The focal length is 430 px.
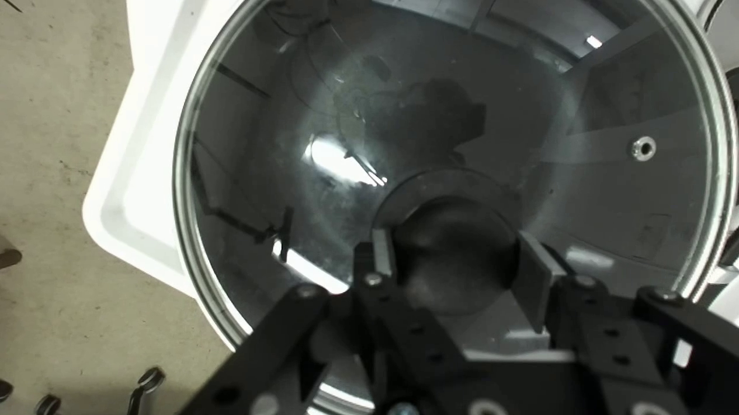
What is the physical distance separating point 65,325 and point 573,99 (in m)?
1.600

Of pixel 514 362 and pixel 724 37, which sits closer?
pixel 514 362

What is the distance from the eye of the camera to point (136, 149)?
329 mm

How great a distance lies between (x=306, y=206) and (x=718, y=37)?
260 millimetres

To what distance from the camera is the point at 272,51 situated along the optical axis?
209mm

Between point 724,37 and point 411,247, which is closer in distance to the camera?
point 411,247

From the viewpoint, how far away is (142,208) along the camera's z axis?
36.0cm

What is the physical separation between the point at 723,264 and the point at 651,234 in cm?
11.2

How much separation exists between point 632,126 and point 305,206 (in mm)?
165

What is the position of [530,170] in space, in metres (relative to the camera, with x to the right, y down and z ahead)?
(0.080, -0.019, 0.214)

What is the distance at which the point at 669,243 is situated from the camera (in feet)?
0.672

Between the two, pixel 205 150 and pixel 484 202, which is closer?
pixel 484 202

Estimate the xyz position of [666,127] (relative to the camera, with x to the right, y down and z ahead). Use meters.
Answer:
(0.139, -0.038, 0.202)

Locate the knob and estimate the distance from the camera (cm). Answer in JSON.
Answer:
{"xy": [456, 261], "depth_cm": 15.5}

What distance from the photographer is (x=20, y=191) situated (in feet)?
3.948

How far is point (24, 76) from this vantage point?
1094 millimetres

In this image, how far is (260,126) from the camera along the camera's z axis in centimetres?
21.8

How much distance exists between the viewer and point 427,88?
21.0 centimetres
